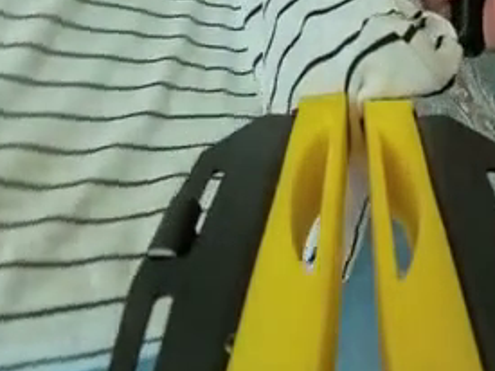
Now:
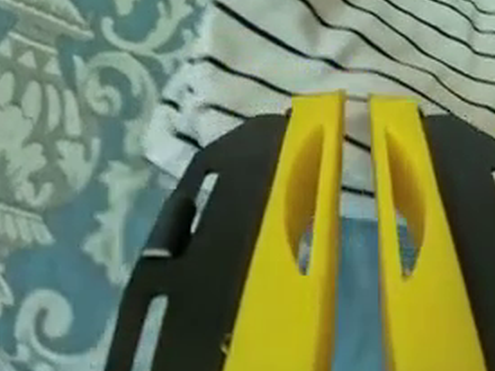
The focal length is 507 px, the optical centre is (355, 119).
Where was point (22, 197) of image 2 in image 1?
out of view
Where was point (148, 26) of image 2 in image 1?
out of view
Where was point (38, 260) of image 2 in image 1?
out of view
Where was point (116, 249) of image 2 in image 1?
out of view
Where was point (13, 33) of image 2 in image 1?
out of view
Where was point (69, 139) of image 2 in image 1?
out of view
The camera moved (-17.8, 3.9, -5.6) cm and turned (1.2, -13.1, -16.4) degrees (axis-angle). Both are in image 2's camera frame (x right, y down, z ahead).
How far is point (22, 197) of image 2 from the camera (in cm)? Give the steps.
Same point in image 1: out of view, so can't triangulate
Estimated depth ≈ 18.8 cm
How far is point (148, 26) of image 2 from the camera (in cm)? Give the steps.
Same point in image 1: out of view, so can't triangulate
Estimated depth ≈ 25.6 cm
